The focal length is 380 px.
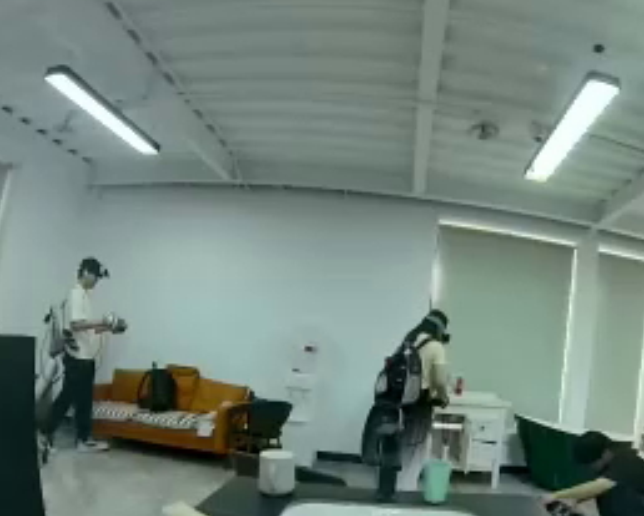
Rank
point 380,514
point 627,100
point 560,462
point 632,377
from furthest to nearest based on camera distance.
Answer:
point 632,377
point 560,462
point 627,100
point 380,514

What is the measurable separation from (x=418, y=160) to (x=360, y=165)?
2.574ft

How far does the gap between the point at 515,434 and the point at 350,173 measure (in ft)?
9.96

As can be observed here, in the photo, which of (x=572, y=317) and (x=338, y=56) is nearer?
(x=338, y=56)

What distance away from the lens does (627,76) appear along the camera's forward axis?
1770 millimetres

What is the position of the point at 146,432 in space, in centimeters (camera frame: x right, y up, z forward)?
(-163.8, -141.7, 318.2)

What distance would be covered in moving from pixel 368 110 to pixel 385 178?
0.95m

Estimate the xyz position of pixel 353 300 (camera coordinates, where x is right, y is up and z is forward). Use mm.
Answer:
(293, -405, 3745)

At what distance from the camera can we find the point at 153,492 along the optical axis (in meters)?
2.38

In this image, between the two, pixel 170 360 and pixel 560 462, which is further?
pixel 170 360

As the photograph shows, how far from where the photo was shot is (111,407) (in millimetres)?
3366

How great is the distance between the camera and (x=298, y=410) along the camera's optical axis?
3.27 meters

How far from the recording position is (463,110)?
264.9 centimetres

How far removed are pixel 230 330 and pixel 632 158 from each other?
3965 millimetres

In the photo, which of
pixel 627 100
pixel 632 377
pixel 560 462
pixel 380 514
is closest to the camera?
pixel 380 514

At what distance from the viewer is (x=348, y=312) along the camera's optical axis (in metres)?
3.72

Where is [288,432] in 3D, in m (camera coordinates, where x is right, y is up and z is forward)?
(-0.371, -1.525, 3.240)

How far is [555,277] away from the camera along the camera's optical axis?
11.481 ft

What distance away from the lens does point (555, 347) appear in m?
3.31

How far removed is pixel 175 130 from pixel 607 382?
15.602 ft

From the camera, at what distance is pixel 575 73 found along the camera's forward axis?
1.94 metres

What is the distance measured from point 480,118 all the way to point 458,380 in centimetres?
231.1
